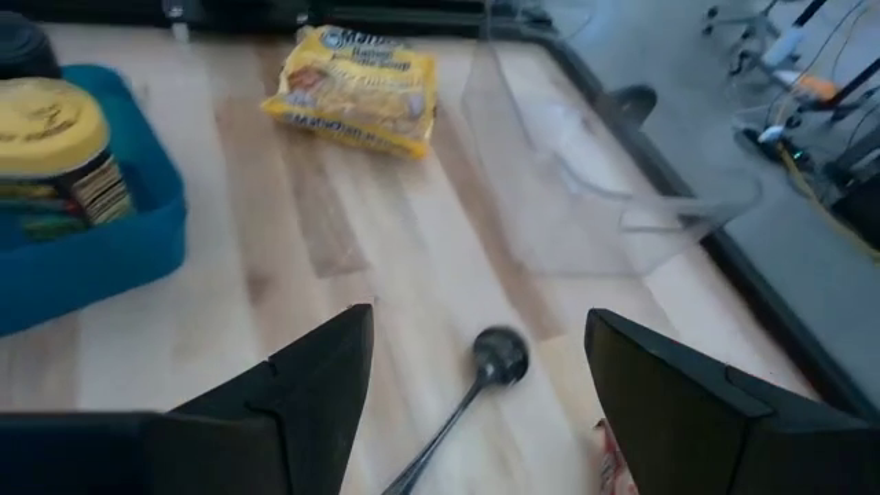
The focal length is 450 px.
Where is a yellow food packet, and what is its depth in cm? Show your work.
Location: (351, 88)
Opposite edges: (283, 70), (435, 108)
Span in the image = √((435 − 283)² + (108 − 70)²) = 157 px
True span ≈ 13.0 cm
Depth = focal length × true span / span in the image = 450 × 13.0 / 157 = 37.3 cm
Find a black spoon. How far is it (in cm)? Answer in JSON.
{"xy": [488, 360], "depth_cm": 28.7}
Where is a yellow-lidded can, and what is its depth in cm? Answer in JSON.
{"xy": [55, 143], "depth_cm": 18.1}
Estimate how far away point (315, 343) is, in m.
0.082
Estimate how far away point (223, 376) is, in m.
0.250
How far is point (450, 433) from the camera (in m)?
0.265
